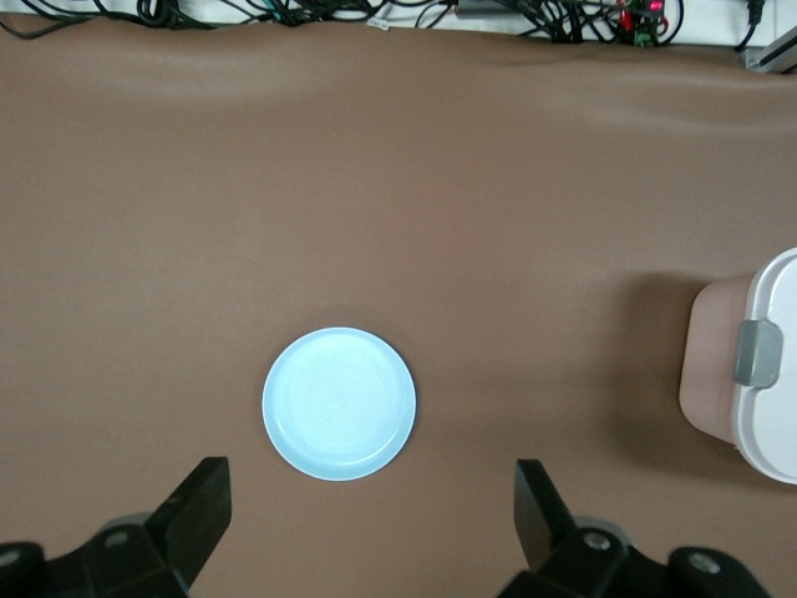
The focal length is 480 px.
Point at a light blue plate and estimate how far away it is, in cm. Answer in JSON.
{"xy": [339, 391], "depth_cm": 60.1}
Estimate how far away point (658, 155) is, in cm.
63.3
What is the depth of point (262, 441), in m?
0.599
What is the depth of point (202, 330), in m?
0.603
